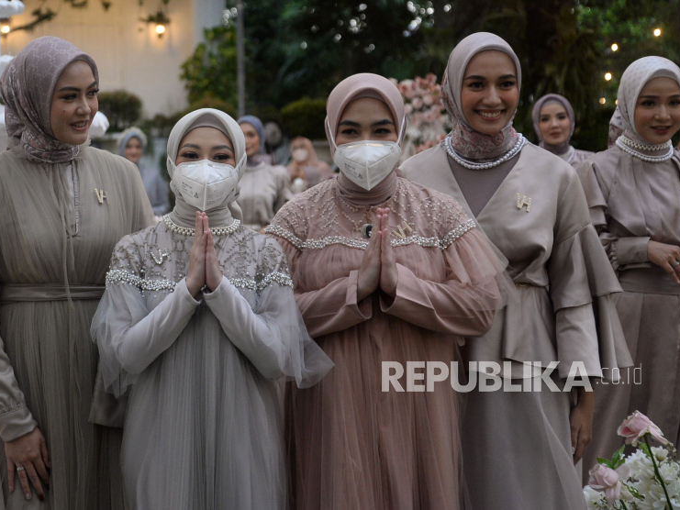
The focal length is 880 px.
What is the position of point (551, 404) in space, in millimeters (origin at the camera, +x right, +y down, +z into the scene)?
(815, 579, 3404)

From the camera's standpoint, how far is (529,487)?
332 cm

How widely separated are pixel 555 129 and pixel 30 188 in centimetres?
471

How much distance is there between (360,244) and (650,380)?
2155 mm

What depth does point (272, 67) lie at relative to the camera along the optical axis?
26.0 metres

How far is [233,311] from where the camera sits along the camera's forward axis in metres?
2.87

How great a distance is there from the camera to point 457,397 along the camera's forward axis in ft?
10.8

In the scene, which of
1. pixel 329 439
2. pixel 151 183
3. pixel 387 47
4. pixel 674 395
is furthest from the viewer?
pixel 387 47

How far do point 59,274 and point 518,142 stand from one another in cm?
189

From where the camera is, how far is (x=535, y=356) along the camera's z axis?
3399 mm

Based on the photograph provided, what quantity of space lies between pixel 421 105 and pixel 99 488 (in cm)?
694

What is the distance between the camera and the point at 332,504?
117 inches

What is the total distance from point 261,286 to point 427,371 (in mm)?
664

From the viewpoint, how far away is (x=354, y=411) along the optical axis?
10.0 ft

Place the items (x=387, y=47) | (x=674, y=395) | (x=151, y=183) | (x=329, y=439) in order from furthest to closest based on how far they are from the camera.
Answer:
(x=387, y=47) → (x=151, y=183) → (x=674, y=395) → (x=329, y=439)

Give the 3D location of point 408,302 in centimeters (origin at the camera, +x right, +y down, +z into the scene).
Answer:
(23, 16, 299)

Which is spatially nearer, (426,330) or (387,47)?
(426,330)

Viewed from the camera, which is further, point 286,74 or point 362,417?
point 286,74

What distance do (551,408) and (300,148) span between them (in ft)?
26.8

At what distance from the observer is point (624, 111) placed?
15.3 ft

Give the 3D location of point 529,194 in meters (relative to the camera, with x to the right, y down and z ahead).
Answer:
(0.74, -0.24, 3.46)

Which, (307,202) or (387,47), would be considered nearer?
(307,202)

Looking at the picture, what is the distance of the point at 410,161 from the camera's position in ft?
12.3
